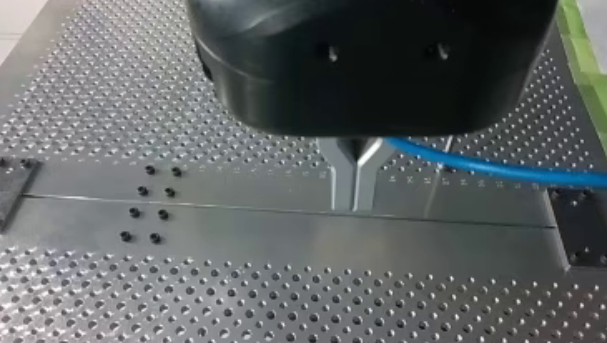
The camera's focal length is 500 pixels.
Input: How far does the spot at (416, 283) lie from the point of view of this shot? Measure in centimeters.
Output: Looks like 48.7 centimeters.
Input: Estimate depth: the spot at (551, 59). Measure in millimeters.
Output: Roughly 715 millimeters.
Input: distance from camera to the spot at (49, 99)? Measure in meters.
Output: 0.662 meters.
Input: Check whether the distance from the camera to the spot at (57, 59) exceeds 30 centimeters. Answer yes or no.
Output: yes
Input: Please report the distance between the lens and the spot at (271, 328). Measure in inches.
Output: 18.0 inches from the camera.
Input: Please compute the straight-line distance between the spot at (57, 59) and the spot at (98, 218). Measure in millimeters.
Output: ~300 millimeters
